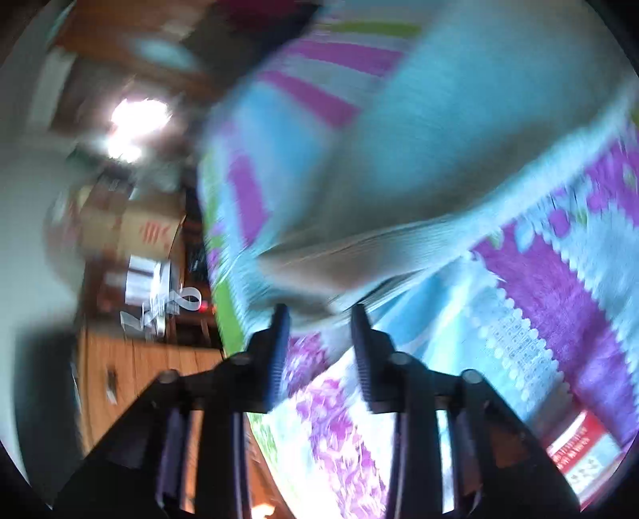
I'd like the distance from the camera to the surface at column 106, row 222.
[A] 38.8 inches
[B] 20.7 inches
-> A
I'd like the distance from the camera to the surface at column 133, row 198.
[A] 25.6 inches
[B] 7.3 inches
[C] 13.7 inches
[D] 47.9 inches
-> D
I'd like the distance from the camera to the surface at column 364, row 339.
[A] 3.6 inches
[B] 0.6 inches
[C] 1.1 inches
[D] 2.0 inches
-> A
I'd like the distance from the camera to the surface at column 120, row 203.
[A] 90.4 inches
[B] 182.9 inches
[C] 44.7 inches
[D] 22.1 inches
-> C
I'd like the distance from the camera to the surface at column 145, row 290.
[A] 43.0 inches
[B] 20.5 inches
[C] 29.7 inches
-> A
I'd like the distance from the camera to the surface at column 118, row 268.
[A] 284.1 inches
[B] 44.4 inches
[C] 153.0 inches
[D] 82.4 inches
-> B
